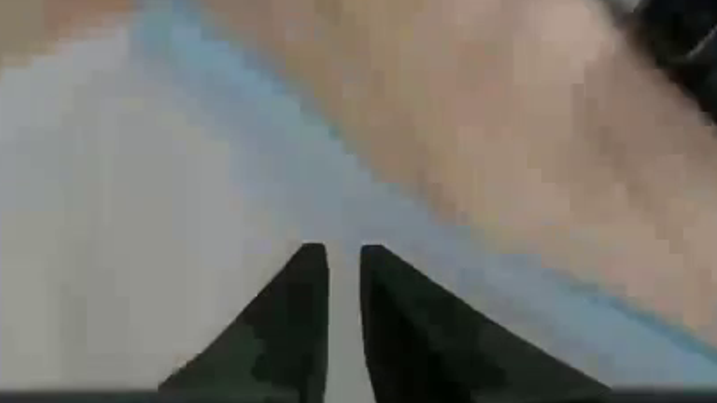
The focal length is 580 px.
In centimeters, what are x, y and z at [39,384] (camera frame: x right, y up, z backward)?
(-8.2, -4.7, -14.1)

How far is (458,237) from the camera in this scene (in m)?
0.21

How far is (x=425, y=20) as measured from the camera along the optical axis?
0.30m

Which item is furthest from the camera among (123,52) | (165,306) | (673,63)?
(673,63)

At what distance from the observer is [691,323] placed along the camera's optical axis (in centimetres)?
21.3

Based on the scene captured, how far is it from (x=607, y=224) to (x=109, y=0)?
232 mm

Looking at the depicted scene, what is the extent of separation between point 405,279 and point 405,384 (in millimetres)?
17

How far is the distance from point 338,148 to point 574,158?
0.10m

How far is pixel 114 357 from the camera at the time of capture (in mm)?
150

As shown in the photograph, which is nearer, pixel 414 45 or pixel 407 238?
pixel 407 238

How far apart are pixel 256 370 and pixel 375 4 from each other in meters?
0.27

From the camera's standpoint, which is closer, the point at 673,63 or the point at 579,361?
the point at 579,361

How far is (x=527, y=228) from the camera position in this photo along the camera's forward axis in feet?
0.73

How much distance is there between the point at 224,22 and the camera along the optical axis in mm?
257

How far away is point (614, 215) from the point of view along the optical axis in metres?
0.24

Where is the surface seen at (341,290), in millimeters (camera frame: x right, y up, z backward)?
(-6, -28, -184)

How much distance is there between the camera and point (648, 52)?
33.3 cm
